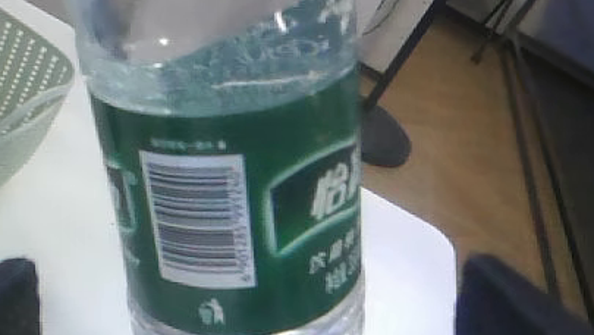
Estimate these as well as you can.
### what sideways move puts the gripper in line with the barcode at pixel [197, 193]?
About 0.4 in left, I think.

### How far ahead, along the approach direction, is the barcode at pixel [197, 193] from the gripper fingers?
Looks like 1.7 in.

